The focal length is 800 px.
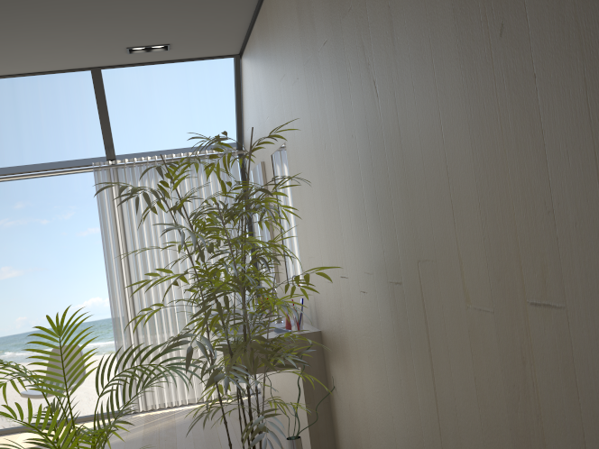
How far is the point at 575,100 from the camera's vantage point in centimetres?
144

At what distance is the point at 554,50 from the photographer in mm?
1494

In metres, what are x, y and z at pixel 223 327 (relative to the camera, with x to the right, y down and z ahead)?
(-0.29, 0.40, 3.06)

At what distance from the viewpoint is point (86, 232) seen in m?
16.6

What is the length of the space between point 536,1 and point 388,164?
45.2 inches

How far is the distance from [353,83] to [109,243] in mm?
4013

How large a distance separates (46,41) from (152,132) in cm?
1179

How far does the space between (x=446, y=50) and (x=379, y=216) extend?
3.04 feet

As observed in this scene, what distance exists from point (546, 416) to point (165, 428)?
4605 millimetres

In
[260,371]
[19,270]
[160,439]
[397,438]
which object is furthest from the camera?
[19,270]

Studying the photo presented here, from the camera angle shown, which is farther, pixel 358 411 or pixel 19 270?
pixel 19 270

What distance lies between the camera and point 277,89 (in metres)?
4.69

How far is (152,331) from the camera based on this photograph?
21.6ft

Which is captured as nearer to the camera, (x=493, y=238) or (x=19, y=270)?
(x=493, y=238)

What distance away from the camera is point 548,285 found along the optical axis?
164 cm

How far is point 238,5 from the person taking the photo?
16.2 ft

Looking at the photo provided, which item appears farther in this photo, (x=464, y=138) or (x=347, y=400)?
(x=347, y=400)

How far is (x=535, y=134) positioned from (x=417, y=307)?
40.6 inches

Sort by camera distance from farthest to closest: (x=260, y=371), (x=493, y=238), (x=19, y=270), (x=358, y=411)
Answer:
(x=19, y=270)
(x=260, y=371)
(x=358, y=411)
(x=493, y=238)

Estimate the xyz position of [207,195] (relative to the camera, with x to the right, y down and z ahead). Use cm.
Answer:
(-78, -25, 670)

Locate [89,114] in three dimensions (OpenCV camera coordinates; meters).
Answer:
(-4.39, -2.30, 16.69)

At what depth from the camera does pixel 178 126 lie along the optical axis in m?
16.9

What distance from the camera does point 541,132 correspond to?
1.58 meters
